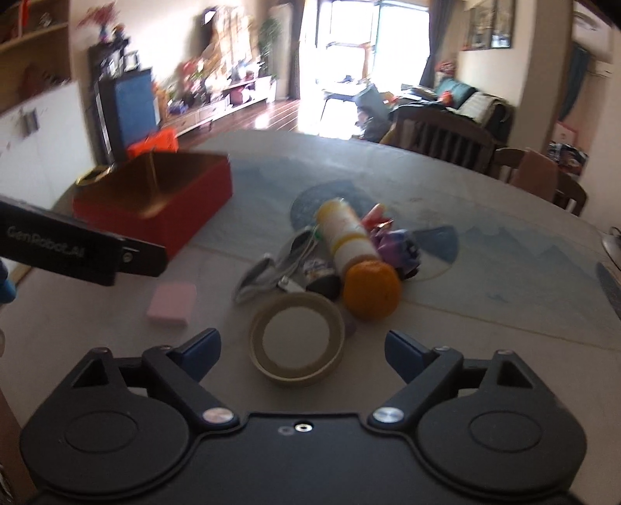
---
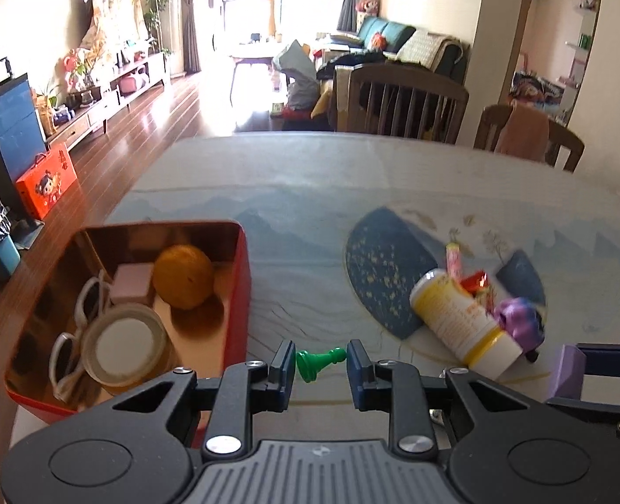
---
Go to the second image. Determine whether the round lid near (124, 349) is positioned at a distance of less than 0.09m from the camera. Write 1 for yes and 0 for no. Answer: 0
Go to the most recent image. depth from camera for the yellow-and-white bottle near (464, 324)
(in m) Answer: approx. 0.24m
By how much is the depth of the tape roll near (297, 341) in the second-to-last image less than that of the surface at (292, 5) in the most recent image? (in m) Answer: 3.47m
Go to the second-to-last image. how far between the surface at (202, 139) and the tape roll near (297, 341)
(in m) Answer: approx. 3.05m
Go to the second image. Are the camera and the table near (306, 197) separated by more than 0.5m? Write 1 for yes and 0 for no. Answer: 0
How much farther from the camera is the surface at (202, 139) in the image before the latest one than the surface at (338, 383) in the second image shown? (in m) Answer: 2.47m
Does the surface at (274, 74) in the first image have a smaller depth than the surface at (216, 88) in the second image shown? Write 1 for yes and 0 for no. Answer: 0
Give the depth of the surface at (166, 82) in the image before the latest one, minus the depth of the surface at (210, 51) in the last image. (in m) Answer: -1.79m
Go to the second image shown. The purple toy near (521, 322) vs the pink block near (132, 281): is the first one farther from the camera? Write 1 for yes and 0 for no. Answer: 0
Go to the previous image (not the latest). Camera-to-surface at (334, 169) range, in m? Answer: approx. 0.52m
